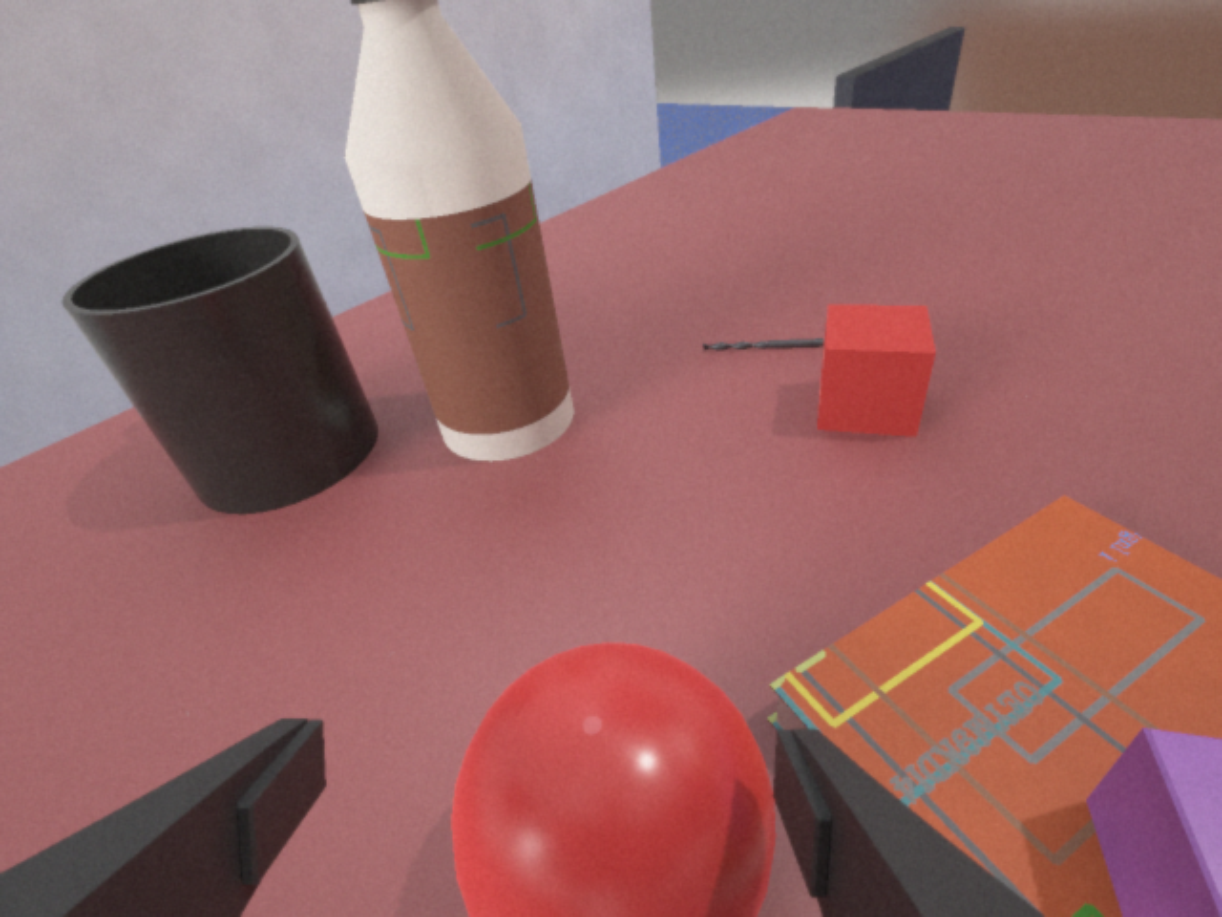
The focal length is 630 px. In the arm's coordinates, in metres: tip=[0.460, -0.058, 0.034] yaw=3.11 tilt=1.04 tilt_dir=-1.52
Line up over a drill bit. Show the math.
Drill bit: pixel (768, 344)
Spot straight below the gripper: (552, 764)
Offset right in the image ~ 0.083 m
Offset up in the image ~ 0.250 m
Image right, in the arm's axes = (cos(yaw), sin(yaw)) = (cos(3.11), sin(3.11)) = (-1.000, 0.032)
Image up, in the arm's axes = (-sin(yaw), cos(yaw)) = (-0.032, -1.000)
Move = offset right * image right + offset up * image up = 0.083 * (-1.000, 0.032) + 0.250 * (-0.032, -1.000) = (-0.091, -0.247) m
Target = tip + move = (0.460, -0.058) + (-0.091, -0.247) = (0.369, -0.305) m
Distance to move = sqrt((-0.091)**2 + (-0.247)**2) = 0.263 m
Lined up already (within 0.02 m)? 0.263 >= 0.02, so no
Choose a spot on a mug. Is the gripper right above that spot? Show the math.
Mug: pixel (231, 365)
Spot straight below the gripper: (552, 764)
Offset right in the image ~ -0.138 m
Offset up in the image ~ 0.155 m
Image right, in the arm's axes = (cos(yaw), sin(yaw)) = (cos(3.11), sin(3.11)) = (-1.000, 0.032)
Image up, in the arm's axes = (-sin(yaw), cos(yaw)) = (-0.032, -1.000)
Move = offset right * image right + offset up * image up = -0.138 * (-1.000, 0.032) + 0.155 * (-0.032, -1.000) = (0.133, -0.159) m
Target = tip + move = (0.460, -0.058) + (0.133, -0.159) = (0.593, -0.217) m
Distance to move = sqrt(0.133**2 + (-0.159)**2) = 0.207 m
Lined up (within 0.02 m)? 0.207 >= 0.02, so no
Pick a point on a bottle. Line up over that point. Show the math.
Bottle: pixel (457, 234)
Spot straight below the gripper: (552, 764)
Offset right in the image ~ -0.044 m
Offset up in the image ~ 0.173 m
Image right, in the arm's axes = (cos(yaw), sin(yaw)) = (cos(3.11), sin(3.11)) = (-1.000, 0.032)
Image up, in the arm's axes = (-sin(yaw), cos(yaw)) = (-0.032, -1.000)
Move = offset right * image right + offset up * image up = -0.044 * (-1.000, 0.032) + 0.173 * (-0.032, -1.000) = (0.038, -0.174) m
Target = tip + move = (0.460, -0.058) + (0.038, -0.174) = (0.498, -0.232) m
Distance to move = sqrt(0.038**2 + (-0.174)**2) = 0.178 m
Lined up already (within 0.02 m)? 0.178 >= 0.02, so no
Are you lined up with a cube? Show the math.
Cube: pixel (875, 369)
Spot straight below the gripper: (552, 764)
Offset right in the image ~ 0.111 m
Offset up in the image ~ 0.171 m
Image right, in the arm's axes = (cos(yaw), sin(yaw)) = (cos(3.11), sin(3.11)) = (-1.000, 0.032)
Image up, in the arm's axes = (-sin(yaw), cos(yaw)) = (-0.032, -1.000)
Move = offset right * image right + offset up * image up = 0.111 * (-1.000, 0.032) + 0.171 * (-0.032, -1.000) = (-0.116, -0.167) m
Target = tip + move = (0.460, -0.058) + (-0.116, -0.167) = (0.344, -0.225) m
Distance to move = sqrt((-0.116)**2 + (-0.167)**2) = 0.203 m
Lined up (within 0.02 m)? 0.203 >= 0.02, so no
